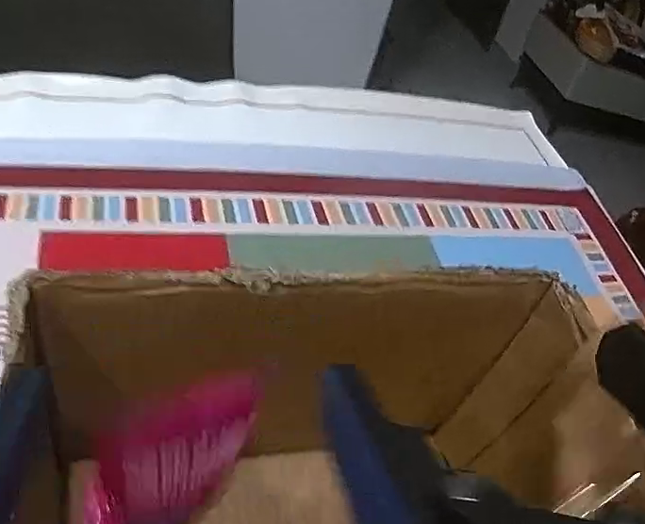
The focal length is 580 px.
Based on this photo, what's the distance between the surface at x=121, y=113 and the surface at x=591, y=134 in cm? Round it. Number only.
244
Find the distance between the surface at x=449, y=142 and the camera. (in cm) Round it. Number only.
59
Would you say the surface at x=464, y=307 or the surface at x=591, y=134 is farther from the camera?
surface at x=591, y=134
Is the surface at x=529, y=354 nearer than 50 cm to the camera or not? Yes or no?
Yes
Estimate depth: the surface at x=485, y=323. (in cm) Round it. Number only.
27
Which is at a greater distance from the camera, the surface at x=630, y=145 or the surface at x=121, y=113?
surface at x=630, y=145
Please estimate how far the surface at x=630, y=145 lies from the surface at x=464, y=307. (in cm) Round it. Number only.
272
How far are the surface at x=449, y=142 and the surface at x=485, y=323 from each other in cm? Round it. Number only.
36
